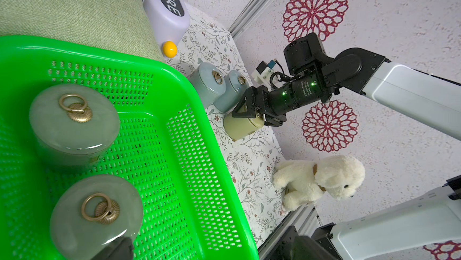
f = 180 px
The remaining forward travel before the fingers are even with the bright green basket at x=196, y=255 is 13.5 cm.
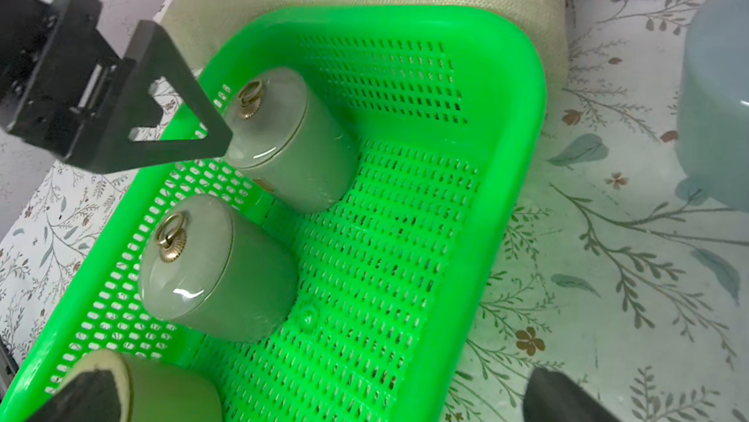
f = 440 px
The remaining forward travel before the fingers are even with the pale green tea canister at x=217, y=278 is 14.9 cm.
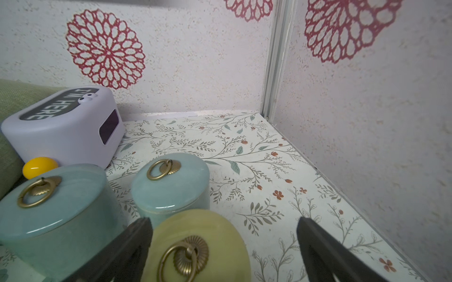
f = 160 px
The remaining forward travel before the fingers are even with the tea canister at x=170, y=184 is 5.4 cm.
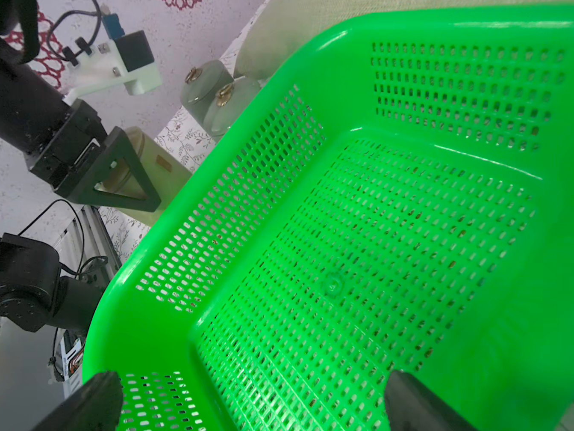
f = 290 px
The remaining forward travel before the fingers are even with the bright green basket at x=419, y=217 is 16.2 cm.
